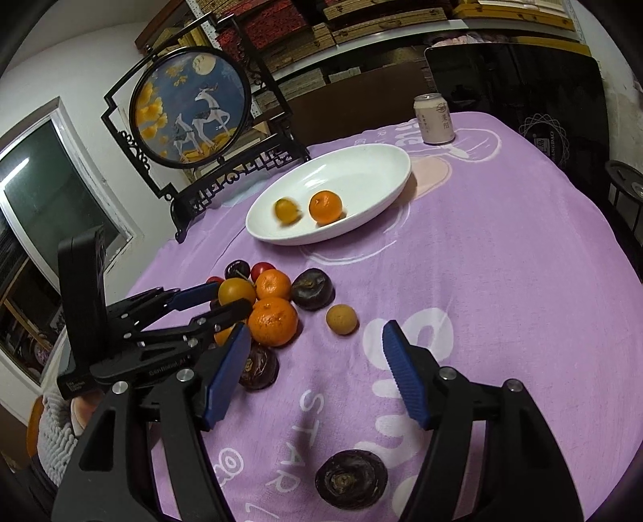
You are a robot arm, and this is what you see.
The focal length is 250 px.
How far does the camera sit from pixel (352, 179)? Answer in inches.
Approximately 15.0 inches
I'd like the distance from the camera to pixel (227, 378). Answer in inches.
Approximately 3.2 inches
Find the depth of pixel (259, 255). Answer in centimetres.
Approximately 33.7 centimetres
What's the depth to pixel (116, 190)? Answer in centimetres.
Approximately 101.5 centimetres
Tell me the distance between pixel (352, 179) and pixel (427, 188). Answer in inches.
Approximately 5.3 inches
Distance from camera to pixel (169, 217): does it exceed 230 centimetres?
No
